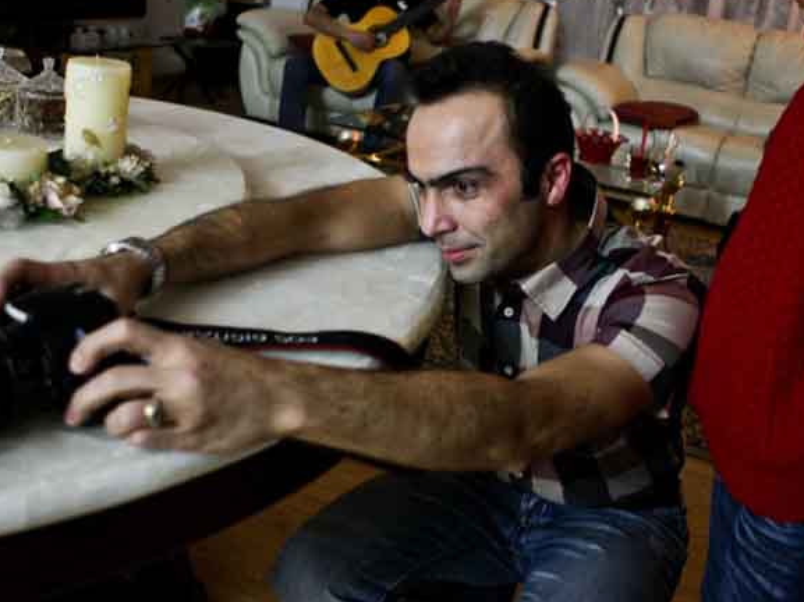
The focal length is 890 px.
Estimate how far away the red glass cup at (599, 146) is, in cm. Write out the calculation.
Opposite edges: (576, 139), (621, 139)
Physical size ≈ 16.5 cm
Apparent size = 621 − 576 = 45 px
Depth = focal length × physical size / apparent size = 890 × 16.5 / 45 = 326.3 cm
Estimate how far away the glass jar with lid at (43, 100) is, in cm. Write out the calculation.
Opposite edges: (46, 56), (46, 135)
Physical size ≈ 12.4 cm
Apparent size = 135 − 56 = 79 px
Depth = focal length × physical size / apparent size = 890 × 12.4 / 79 = 139.7 cm
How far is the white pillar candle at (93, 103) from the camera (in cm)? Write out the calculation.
Opposite edges: (99, 56), (91, 163)
Physical size ≈ 14.4 cm
Apparent size = √((99 − 91)² + (163 − 56)²) = 107 px
Depth = focal length × physical size / apparent size = 890 × 14.4 / 107 = 119.8 cm
